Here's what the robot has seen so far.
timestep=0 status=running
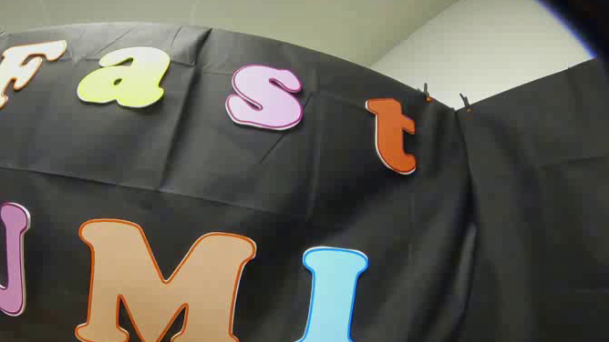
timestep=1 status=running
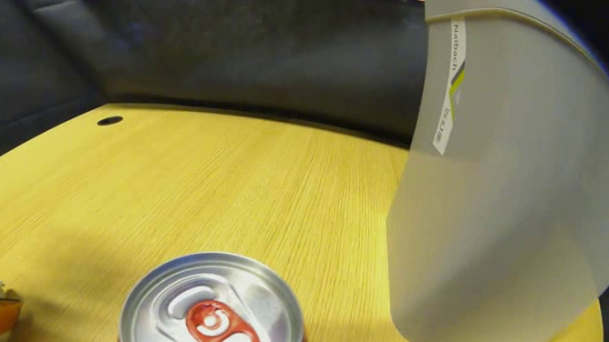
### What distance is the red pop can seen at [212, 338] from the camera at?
3.0 inches or so.

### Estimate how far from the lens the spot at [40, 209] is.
Estimated at 8.9 inches.

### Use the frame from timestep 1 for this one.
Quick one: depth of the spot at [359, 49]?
About 17.2 inches from the camera.

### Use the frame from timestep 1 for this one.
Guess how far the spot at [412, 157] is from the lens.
It's 10.6 inches away.

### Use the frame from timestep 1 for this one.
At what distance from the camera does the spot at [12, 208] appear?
8.6 inches from the camera.

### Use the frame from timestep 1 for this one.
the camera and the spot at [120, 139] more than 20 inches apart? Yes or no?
No.

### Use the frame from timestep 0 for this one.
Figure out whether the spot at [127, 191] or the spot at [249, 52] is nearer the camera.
Closer: the spot at [127, 191]

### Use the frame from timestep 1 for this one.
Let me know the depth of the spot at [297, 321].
Roughly 3.5 inches from the viewpoint.

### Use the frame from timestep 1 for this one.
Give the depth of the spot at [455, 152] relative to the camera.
6.9 inches or so.

